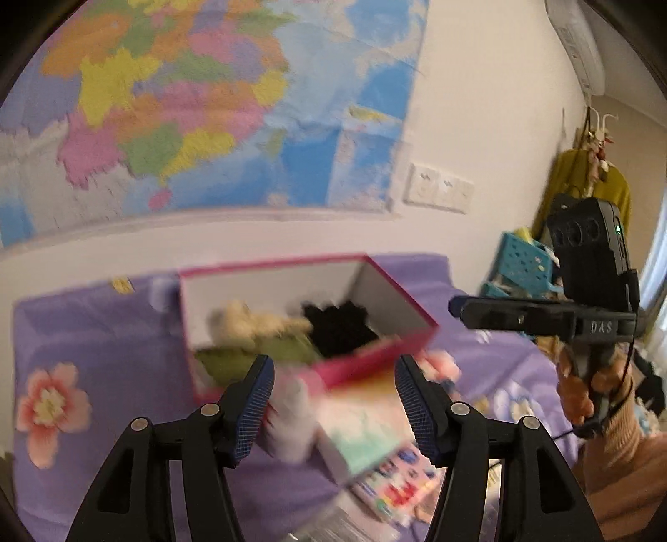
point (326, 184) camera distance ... 40cm.
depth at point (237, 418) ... 7cm.
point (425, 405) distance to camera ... 8cm.
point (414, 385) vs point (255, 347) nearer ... Point (414, 385).
